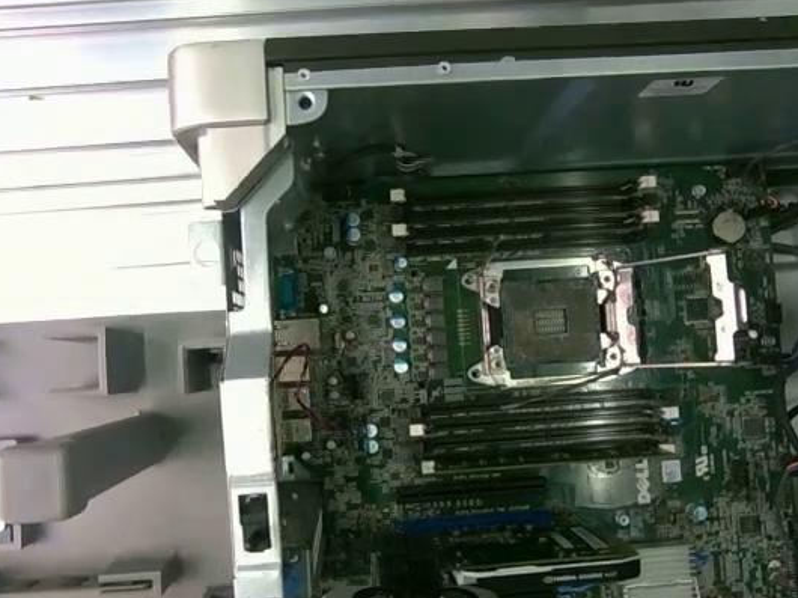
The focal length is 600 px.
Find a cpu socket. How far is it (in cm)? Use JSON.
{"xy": [556, 314], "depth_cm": 35.8}
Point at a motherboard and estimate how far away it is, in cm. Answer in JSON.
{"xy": [526, 365], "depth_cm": 35.6}
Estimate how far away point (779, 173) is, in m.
0.38
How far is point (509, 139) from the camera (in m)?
0.30
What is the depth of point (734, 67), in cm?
21.5
